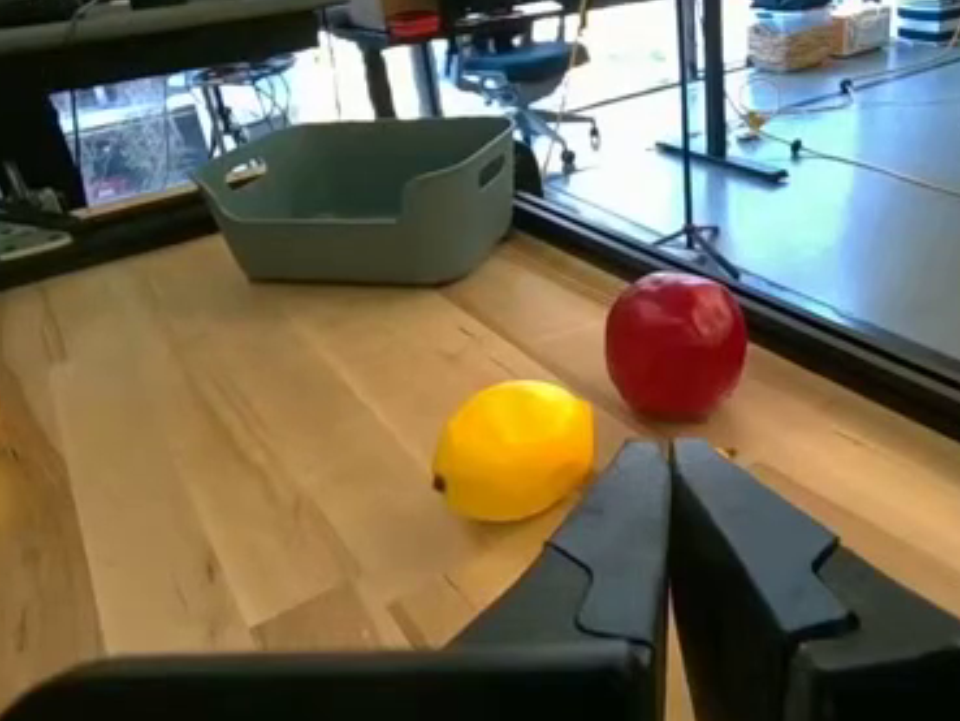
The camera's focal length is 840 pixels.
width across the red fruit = 65 mm
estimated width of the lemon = 63 mm
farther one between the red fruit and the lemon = the red fruit
